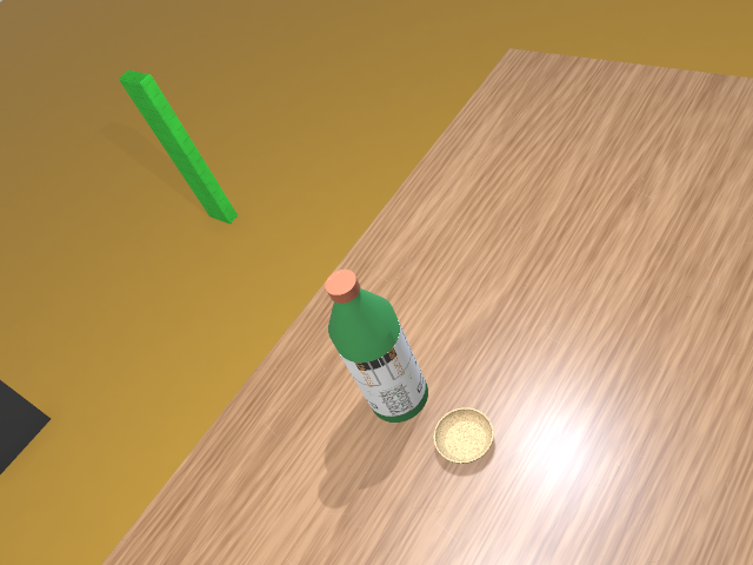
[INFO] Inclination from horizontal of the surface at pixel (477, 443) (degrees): 1°
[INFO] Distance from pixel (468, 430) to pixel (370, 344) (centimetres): 16.2cm
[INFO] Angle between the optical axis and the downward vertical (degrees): 43°
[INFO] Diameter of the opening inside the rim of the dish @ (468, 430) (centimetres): 6.0cm
